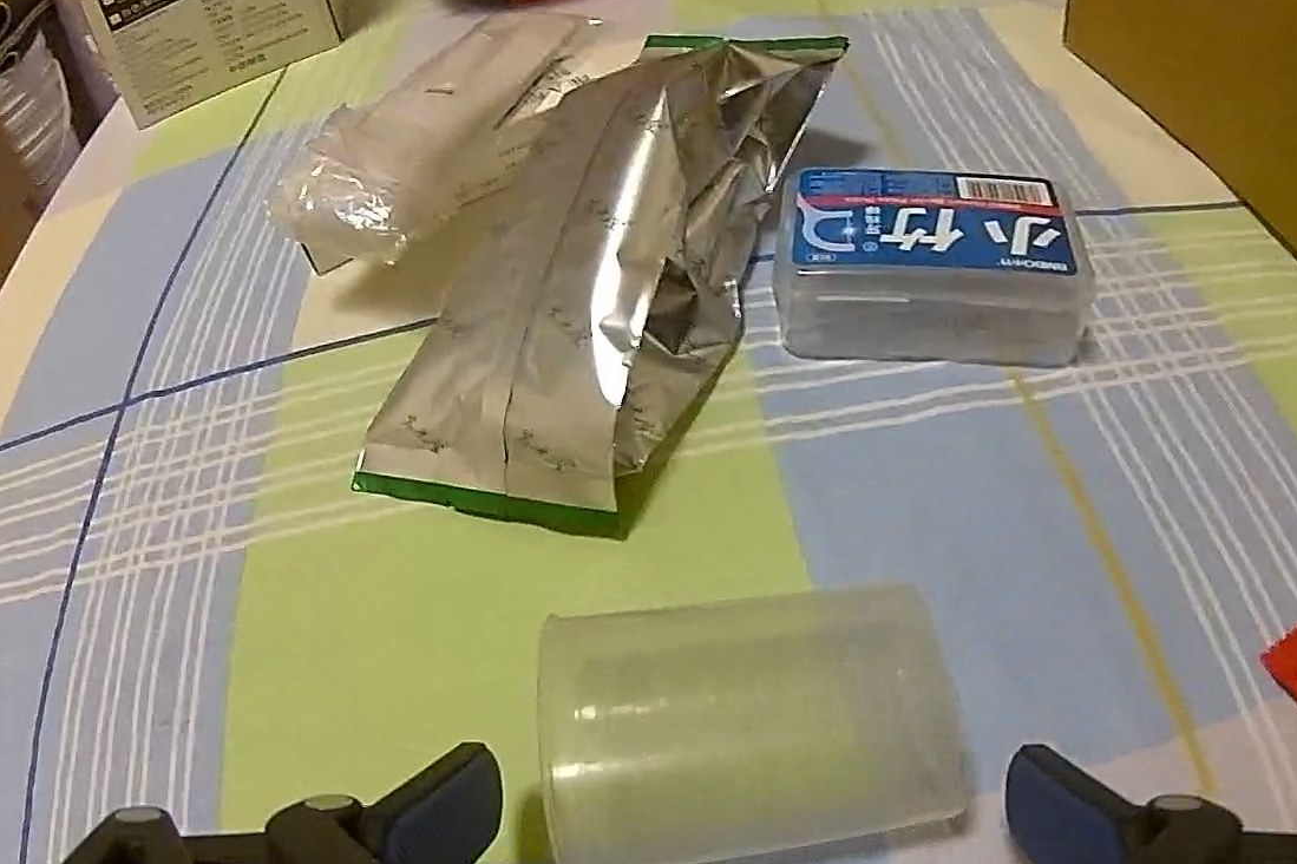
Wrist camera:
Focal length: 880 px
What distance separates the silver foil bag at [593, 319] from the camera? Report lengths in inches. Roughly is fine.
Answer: about 8 in
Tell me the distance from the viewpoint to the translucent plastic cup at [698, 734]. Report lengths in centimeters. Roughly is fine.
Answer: about 14 cm
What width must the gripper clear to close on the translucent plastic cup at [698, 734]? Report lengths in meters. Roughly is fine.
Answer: about 0.04 m
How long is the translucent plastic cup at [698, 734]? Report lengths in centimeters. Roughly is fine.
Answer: about 7 cm
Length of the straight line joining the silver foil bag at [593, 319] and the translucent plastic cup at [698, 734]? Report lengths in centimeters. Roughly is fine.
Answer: about 11 cm
